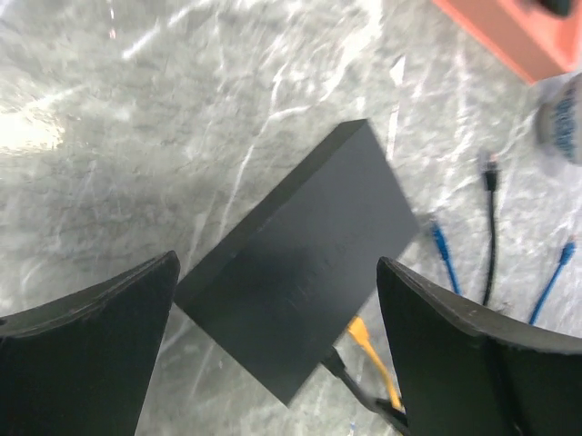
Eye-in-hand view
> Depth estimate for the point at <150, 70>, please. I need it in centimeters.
17.4 cm
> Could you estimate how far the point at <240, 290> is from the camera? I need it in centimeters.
18.6 cm
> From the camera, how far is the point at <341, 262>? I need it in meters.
0.226 m
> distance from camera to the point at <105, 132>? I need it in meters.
0.166 m
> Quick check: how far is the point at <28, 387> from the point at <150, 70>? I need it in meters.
0.152 m
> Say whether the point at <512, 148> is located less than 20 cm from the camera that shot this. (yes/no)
no
